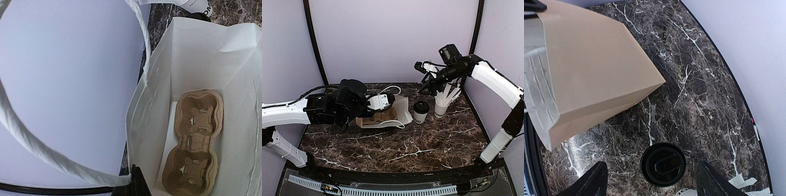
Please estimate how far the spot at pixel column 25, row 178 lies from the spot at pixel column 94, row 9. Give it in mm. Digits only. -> 893
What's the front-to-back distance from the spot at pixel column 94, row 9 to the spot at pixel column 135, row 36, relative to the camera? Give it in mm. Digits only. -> 109
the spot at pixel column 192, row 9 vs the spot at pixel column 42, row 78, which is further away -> spot at pixel column 42, row 78
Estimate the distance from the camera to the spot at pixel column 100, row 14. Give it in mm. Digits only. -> 564
